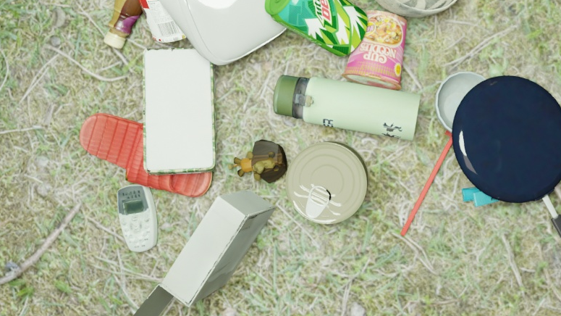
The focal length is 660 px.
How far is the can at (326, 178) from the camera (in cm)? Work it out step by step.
Edge pixels: (326, 142), (326, 224)
Real span ≈ 13.3 cm
Apparent span = 224 - 142 = 82 px
Depth = focal length × real span / apparent span = 660 × 13.3 / 82 = 107.0 cm
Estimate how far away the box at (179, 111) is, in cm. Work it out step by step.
Edge pixels: (179, 48), (179, 173)
Real span ≈ 20.2 cm
Apparent span = 173 - 48 = 125 px
Depth = focal length × real span / apparent span = 660 × 20.2 / 125 = 106.7 cm
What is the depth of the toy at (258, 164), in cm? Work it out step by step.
Edge pixels: (229, 165), (287, 165)
Real span ≈ 9.5 cm
Apparent span = 287 - 229 = 58 px
Depth = focal length × real span / apparent span = 660 × 9.5 / 58 = 108.1 cm
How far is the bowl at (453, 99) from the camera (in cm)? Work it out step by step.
Edge pixels: (480, 74), (445, 129)
Real span ≈ 10.2 cm
Apparent span = √((480 - 445)² + (129 - 74)²) = 65 px
Depth = focal length × real span / apparent span = 660 × 10.2 / 65 = 103.6 cm
